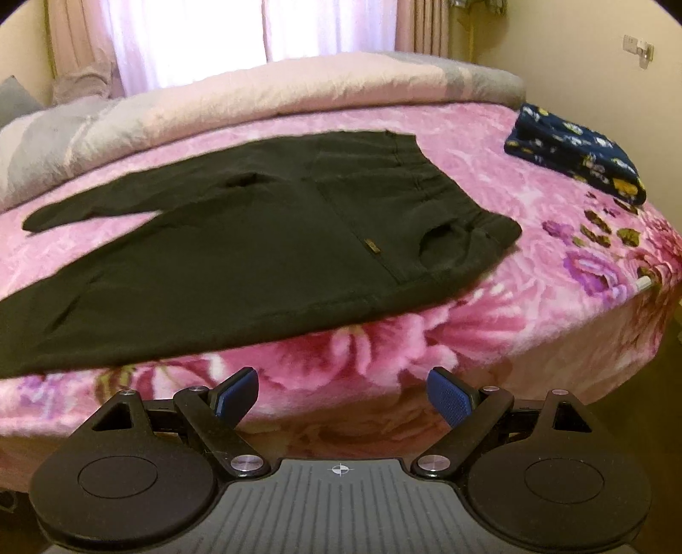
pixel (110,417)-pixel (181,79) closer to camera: pixel (110,417)
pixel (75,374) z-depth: 22cm
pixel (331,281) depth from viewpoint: 28cm
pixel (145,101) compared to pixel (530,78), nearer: pixel (145,101)
